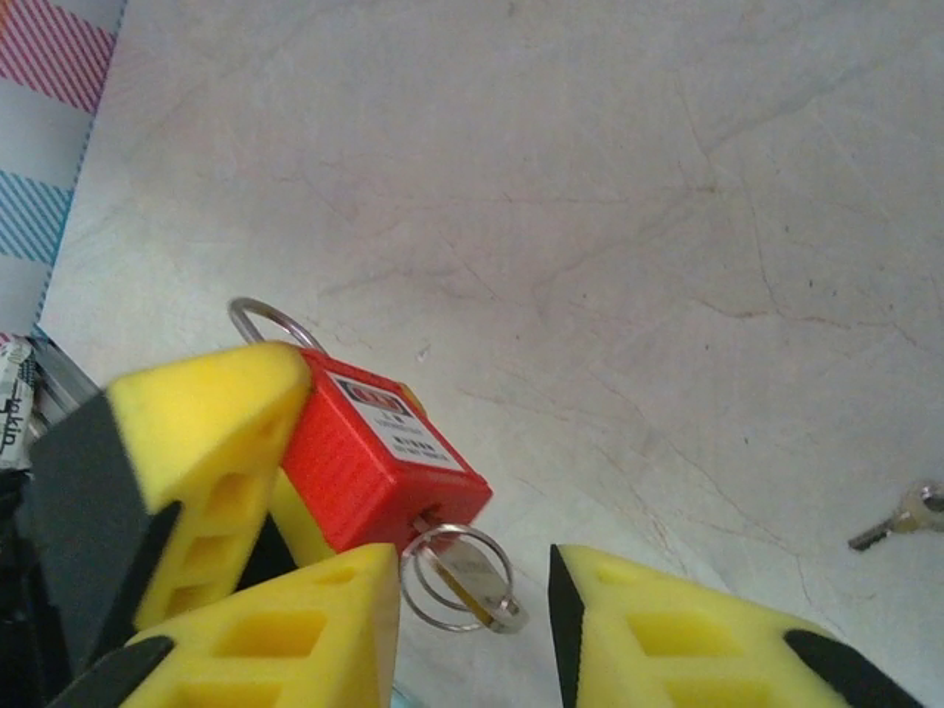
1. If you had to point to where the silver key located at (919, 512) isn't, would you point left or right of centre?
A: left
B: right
A
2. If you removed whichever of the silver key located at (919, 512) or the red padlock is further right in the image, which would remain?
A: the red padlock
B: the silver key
A
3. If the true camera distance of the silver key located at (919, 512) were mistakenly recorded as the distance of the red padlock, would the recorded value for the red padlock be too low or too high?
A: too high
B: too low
A
